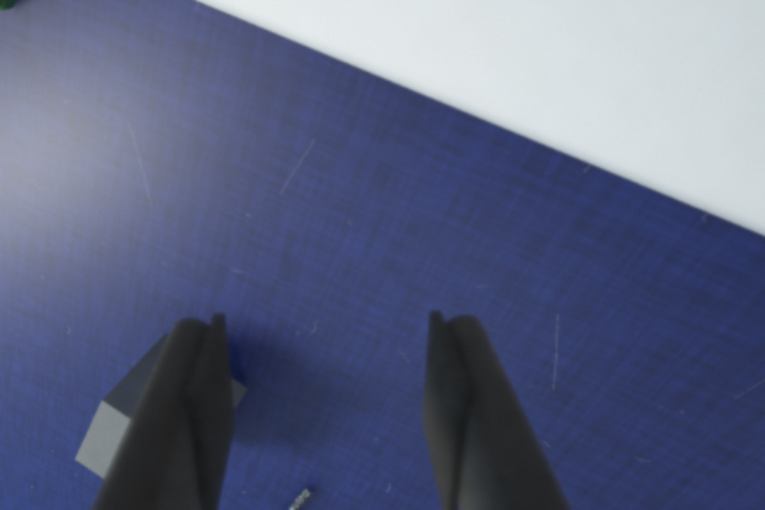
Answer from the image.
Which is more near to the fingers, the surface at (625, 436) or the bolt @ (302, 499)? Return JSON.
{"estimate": "surface at (625, 436)"}
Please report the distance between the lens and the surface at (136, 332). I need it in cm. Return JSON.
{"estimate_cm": 25}
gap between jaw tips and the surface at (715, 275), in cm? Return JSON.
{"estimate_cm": 14}
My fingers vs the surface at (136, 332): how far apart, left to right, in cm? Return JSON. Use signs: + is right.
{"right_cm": -8}
